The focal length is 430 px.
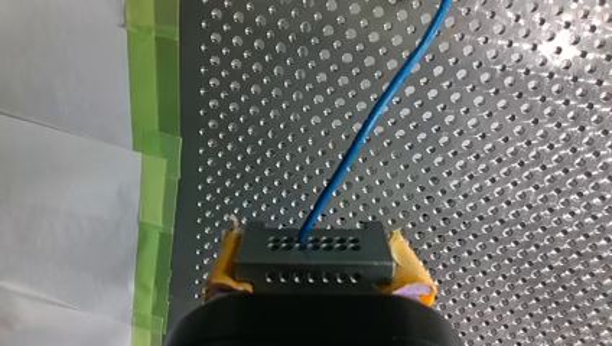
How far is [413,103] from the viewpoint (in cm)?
39.1

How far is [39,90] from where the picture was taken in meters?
0.442

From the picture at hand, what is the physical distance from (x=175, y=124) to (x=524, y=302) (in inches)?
15.76

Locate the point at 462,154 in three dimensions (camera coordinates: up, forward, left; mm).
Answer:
(28, 403, -143)

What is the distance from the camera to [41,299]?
56.6 centimetres

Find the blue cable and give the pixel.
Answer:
(368, 130)

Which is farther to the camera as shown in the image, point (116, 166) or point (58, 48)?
point (116, 166)

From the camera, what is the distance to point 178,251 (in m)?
0.490

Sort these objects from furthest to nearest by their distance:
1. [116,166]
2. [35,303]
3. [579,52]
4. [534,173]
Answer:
[35,303]
[116,166]
[534,173]
[579,52]

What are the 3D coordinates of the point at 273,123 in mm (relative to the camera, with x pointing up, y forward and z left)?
(60, 417, 33)

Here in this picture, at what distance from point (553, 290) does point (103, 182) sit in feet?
1.591

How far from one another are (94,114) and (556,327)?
1.730ft

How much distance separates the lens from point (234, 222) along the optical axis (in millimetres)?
458

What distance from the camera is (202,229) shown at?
0.474 metres

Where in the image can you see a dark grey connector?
(313, 250)

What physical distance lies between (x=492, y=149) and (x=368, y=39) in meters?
0.151

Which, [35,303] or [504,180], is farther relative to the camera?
[35,303]

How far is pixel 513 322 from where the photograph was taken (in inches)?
18.26

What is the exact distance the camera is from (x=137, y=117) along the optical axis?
0.435 metres
